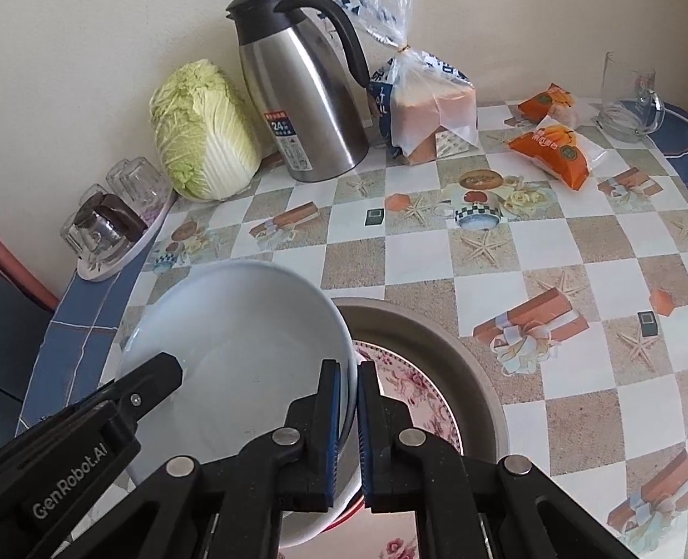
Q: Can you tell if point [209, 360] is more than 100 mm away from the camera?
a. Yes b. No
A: a
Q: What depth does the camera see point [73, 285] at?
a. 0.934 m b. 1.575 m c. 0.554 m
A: c
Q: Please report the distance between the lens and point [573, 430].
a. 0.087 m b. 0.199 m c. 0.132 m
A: b
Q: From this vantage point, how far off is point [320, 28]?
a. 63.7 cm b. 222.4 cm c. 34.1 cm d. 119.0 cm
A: c
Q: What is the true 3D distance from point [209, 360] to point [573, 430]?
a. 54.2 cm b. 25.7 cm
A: b
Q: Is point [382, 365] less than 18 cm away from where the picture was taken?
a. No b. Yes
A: a
